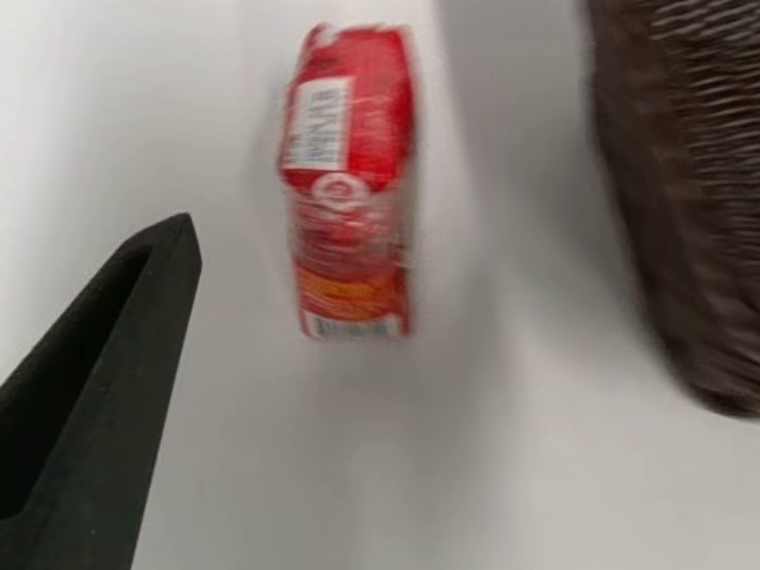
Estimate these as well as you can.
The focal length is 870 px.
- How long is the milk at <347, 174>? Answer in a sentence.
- The longest visible dimension of the milk at <347, 174> is 88 millimeters.
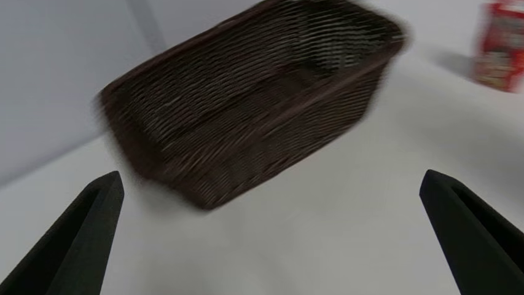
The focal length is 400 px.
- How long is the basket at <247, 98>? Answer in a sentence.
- The longest visible dimension of the basket at <247, 98> is 288 millimeters.
